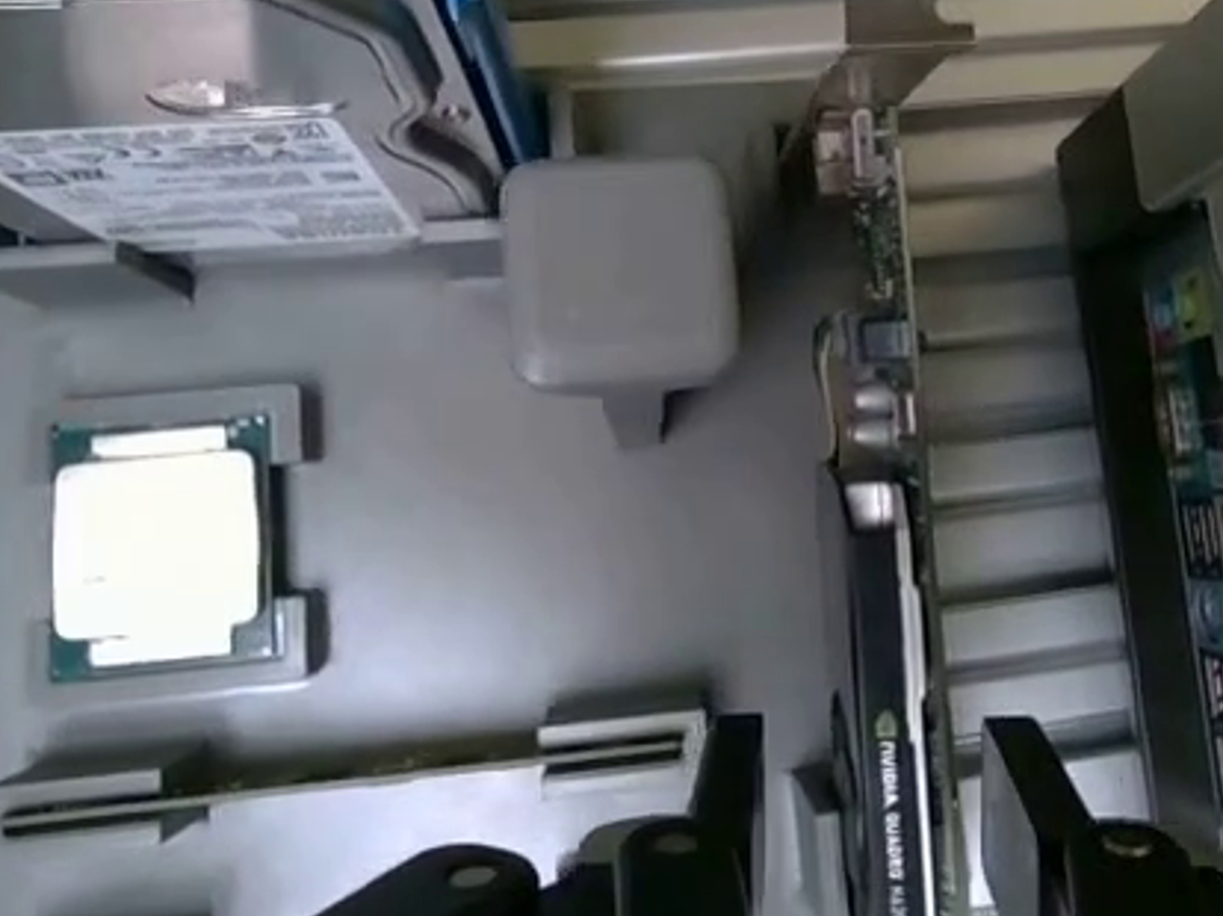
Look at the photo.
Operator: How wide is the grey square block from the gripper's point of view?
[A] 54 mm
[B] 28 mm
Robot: B
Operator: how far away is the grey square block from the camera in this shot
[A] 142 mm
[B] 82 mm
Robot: A
